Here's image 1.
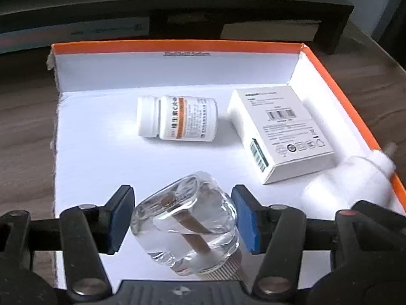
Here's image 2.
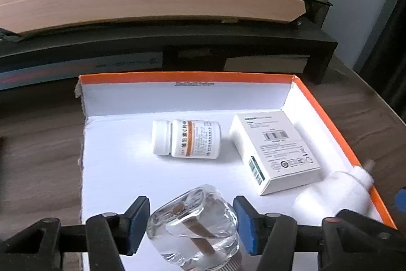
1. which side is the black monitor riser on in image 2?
Left
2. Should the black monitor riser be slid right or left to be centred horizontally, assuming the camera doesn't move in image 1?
Right
